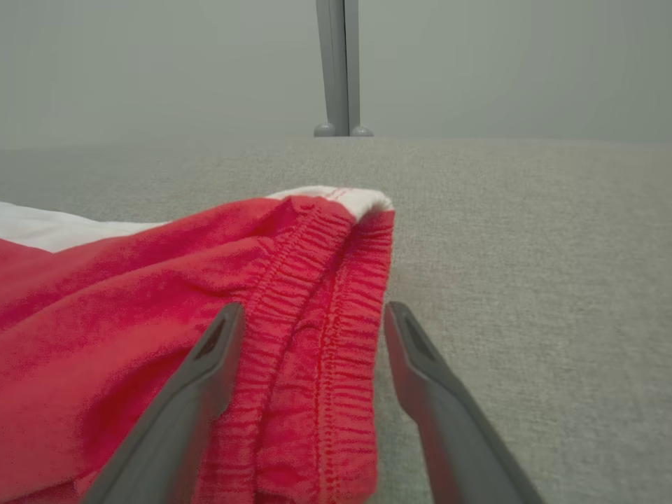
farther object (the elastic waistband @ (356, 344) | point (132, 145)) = point (132, 145)
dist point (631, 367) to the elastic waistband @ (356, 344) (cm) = 10.4
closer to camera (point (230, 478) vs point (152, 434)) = point (152, 434)
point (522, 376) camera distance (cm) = 12.6
